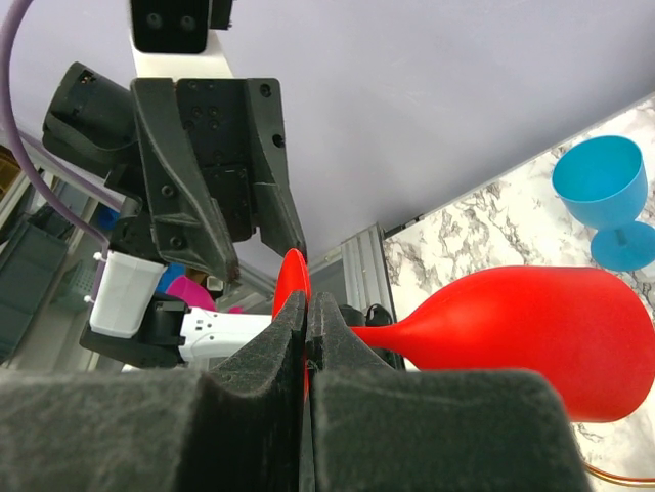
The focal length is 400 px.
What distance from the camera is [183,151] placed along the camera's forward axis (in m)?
0.211

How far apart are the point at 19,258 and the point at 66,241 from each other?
327 mm

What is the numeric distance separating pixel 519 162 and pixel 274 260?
0.529 metres

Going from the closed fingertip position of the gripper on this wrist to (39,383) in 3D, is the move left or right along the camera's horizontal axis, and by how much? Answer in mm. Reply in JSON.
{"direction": "left", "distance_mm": 18}

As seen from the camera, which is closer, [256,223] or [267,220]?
[267,220]

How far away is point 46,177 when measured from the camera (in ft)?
7.048

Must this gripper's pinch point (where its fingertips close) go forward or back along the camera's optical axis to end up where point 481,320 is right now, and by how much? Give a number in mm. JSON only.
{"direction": "forward", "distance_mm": 29}

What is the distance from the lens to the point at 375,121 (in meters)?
0.642

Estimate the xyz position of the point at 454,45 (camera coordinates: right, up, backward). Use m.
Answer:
(0.175, 0.281, -0.556)

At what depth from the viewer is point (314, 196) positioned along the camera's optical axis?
76.1cm

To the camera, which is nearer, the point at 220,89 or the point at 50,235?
the point at 220,89

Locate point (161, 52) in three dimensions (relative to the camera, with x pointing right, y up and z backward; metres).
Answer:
(-0.099, 0.115, -0.235)

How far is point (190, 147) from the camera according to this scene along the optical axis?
8.48 inches

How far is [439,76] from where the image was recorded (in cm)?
59.0

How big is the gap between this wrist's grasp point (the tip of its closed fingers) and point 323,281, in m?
0.705

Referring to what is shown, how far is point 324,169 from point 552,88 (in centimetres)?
38.0

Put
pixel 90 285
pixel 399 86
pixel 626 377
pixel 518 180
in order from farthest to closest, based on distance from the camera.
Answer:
1. pixel 90 285
2. pixel 518 180
3. pixel 399 86
4. pixel 626 377

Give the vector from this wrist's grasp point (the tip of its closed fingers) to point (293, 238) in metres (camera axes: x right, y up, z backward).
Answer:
(-0.012, 0.023, -0.055)

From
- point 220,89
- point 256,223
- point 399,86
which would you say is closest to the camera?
point 220,89

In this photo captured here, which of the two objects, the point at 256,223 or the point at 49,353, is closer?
the point at 256,223

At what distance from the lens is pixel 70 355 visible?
77.92 inches

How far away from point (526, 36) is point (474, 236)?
11.75 inches

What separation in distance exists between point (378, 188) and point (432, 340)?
23.34 inches

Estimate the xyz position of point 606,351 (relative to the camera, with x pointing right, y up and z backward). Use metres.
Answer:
(0.123, -0.046, -0.177)

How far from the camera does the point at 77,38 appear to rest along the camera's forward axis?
1.752 ft

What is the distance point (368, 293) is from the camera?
75.1 cm

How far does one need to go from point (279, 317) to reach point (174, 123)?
0.490 ft
